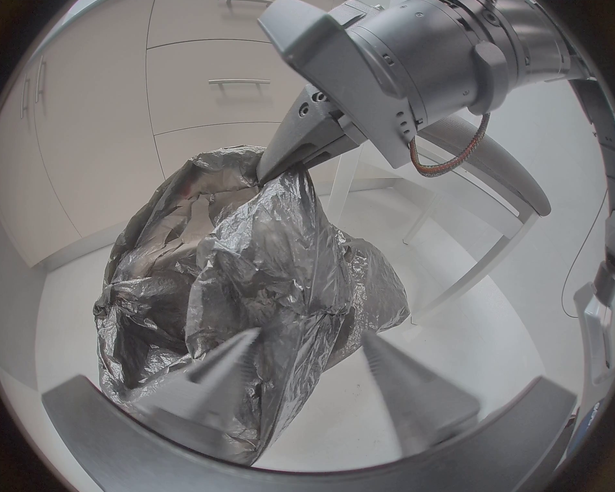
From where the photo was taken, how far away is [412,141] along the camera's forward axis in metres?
0.07

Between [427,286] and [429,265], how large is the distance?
125 mm

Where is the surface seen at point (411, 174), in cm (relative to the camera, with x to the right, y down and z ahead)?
(14.4, -9.8, 19.8)

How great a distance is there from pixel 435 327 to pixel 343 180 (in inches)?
21.25

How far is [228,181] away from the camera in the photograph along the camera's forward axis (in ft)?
0.38

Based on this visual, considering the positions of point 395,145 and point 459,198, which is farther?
point 459,198

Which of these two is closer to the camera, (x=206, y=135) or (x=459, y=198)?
(x=459, y=198)

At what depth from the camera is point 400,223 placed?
78.6 cm

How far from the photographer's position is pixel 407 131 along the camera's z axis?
6.4 cm

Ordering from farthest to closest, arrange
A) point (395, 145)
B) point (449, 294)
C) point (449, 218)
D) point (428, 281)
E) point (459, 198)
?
point (449, 218), point (428, 281), point (449, 294), point (459, 198), point (395, 145)

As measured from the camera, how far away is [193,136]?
33.8 centimetres

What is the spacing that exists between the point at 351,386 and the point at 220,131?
2.330 feet

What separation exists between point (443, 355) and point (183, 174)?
68.4 cm

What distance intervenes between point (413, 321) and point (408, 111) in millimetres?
540

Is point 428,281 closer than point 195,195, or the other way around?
point 195,195

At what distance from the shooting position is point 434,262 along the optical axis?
635mm

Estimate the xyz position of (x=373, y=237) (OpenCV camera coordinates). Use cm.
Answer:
(27.4, -3.6, 67.1)

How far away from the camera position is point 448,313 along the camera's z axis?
463 mm

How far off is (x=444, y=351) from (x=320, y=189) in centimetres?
78.5

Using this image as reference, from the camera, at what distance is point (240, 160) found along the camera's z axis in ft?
0.34

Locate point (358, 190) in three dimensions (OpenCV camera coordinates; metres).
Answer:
(0.299, -0.323, 0.930)

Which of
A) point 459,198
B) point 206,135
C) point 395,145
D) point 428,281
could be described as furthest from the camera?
point 428,281

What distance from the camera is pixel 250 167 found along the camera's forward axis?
0.354 ft
